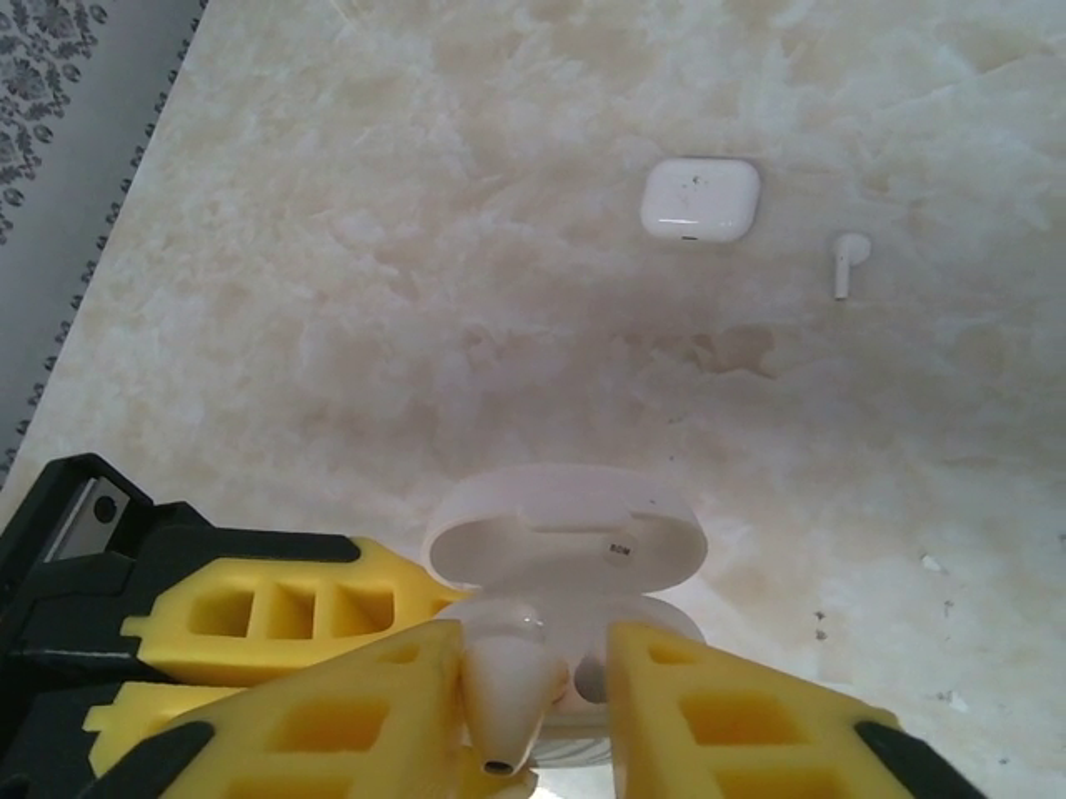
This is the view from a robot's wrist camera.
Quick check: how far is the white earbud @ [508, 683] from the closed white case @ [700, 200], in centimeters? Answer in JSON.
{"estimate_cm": 30.2}
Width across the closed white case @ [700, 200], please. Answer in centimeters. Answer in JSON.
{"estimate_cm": 5.8}
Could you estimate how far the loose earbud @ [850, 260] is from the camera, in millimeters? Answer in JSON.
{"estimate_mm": 319}
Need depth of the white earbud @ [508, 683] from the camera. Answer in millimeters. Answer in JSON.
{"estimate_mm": 85}
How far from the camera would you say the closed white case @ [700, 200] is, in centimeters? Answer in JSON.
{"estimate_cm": 33.6}
